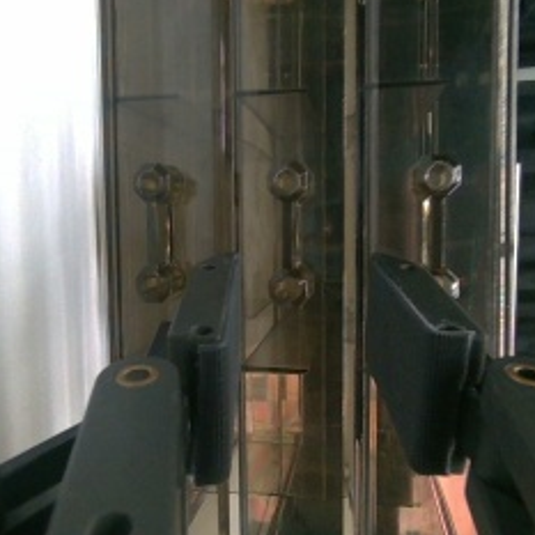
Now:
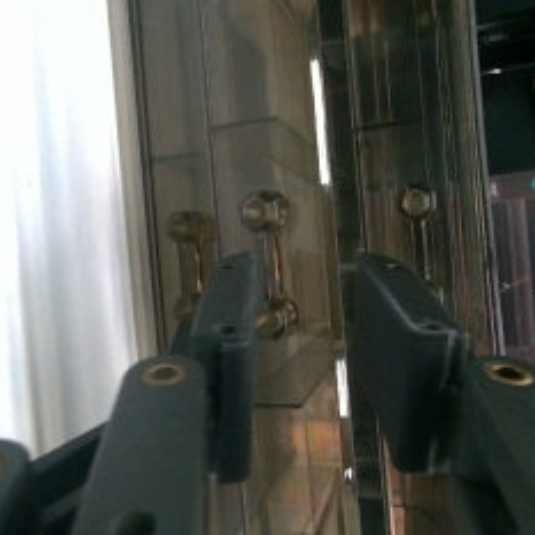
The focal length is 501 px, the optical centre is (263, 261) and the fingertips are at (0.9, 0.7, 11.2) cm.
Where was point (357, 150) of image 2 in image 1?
[369, 111]
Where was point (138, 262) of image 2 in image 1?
[95, 222]
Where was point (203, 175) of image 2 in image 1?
[180, 124]
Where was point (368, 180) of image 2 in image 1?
[380, 146]
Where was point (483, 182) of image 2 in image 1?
[509, 159]
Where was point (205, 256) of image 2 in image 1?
[177, 220]
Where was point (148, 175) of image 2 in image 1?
[110, 118]
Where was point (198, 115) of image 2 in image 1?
[179, 50]
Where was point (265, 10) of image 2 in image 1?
out of view
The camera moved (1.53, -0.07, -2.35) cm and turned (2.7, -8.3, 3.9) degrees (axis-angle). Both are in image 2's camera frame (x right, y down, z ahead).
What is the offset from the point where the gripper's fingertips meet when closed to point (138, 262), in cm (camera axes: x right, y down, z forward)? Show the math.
In image 1: (95, 222)
Lens distortion: small
Corrected for the turn = (95, 222) rotated by (-2.7, 8.3, -3.9) degrees = (171, 255)
Parallax in x = 171 - 138 = 33 px
Pixels from centre = 171 - 263 = -92 px
Depth = (focal length · move right - pixels from centre · move ahead) / parallax = (501 · 1.53 - (-92) · (-2.35)) / 33 = (766.53 - 216.2) / 33 = 550.33 / 33 = 16.7 cm
Right of the camera = (x - centre x) · depth / focal length = (138 - 263) · 16.7 / 501 = -4.2 cm
Down from the camera = (y - centre y) · depth / focal length = (262 - 261) · 16.7 / 501 = 0.0 cm
From the fingertips = (right, down, depth) - fingertips = (-4.2, 0.0, 16.7) - (0.9, 0.7, 11.2) = (-5.1, -0.7, 5.5) cm
If I closed now, would that point be between the fingertips? no
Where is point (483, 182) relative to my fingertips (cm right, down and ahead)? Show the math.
In image 1: (509, 159)
Lens distortion: small
Corrected for the turn = (509, 159) rotated by (-2.7, 8.3, -3.9) degrees = (596, 155)
Parallax in x = 596 - 483 = 113 px
Pixels from centre = 596 - 263 = 333 px
Depth = (focal length · move right - pixels from centre · move ahead) / parallax = (501 · 1.53 - 333 · (-2.35)) / 113 = (766.53 - (-782.55)) / 113 = 1549.08 / 113 = 13.7 cm
Right of the camera = (x - centre x) · depth / focal length = (483 - 263) · 13.7 / 501 = 6.0 cm
Down from the camera = (y - centre y) · depth / focal length = (182 - 261) · 13.7 / 501 = -2.2 cm
From the fingertips = (right, down, depth) - fingertips = (6.0, -2.2, 13.7) - (0.9, 0.7, 11.2) = (5.1, -2.9, 2.5) cm
If I closed now, would that point be between the fingertips? no
